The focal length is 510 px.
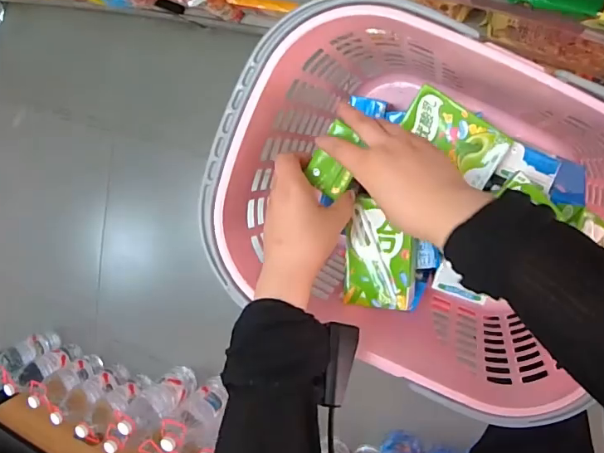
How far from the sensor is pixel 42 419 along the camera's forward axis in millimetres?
1193

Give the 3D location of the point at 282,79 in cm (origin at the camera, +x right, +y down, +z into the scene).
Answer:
(-1.9, -13.2, 44.7)

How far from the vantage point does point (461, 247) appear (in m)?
0.32

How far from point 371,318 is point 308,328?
146mm

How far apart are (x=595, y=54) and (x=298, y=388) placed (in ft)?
1.87

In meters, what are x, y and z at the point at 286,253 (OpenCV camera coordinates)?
(-0.012, 0.021, 0.398)

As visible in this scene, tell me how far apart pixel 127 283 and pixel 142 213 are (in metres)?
0.25

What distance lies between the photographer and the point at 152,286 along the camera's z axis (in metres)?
1.42

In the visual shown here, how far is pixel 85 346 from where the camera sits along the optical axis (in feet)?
4.99

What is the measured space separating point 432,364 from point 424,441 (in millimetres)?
913

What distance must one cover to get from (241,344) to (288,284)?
5.8 centimetres

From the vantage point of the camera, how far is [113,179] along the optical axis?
1.34m

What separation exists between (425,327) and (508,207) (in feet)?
0.86

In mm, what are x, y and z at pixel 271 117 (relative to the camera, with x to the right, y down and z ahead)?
(-30, -102, 473)

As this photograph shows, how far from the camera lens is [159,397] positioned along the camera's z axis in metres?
1.22

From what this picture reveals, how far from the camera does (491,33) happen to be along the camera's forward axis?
66.4 centimetres

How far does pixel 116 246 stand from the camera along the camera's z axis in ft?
4.55

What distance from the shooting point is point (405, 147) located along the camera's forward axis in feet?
1.26
